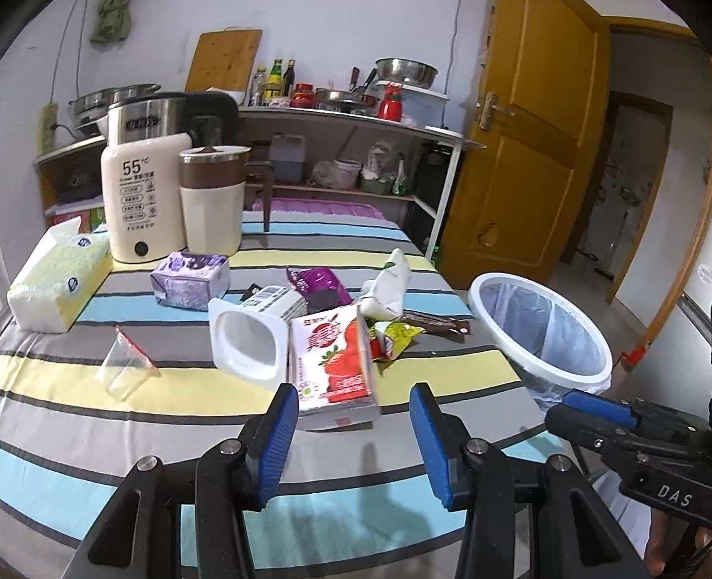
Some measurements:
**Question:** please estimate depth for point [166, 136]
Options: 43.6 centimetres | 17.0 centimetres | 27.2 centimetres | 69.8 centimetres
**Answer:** 27.2 centimetres

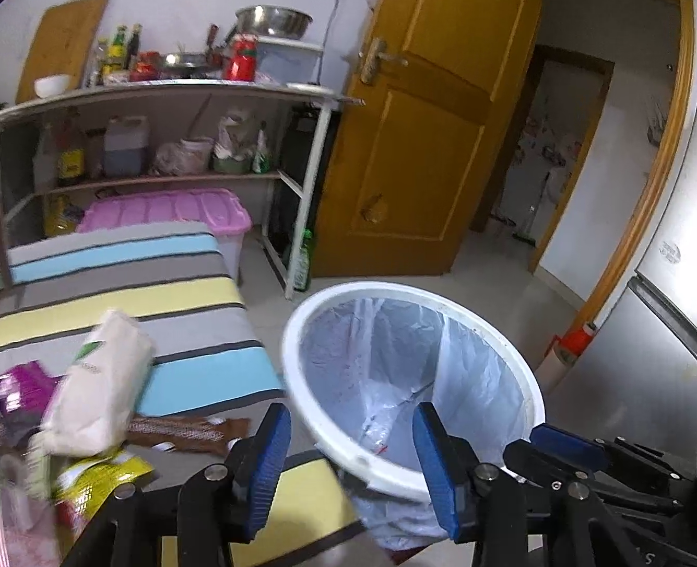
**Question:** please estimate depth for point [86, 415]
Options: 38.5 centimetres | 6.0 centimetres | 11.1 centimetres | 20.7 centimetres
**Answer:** 11.1 centimetres

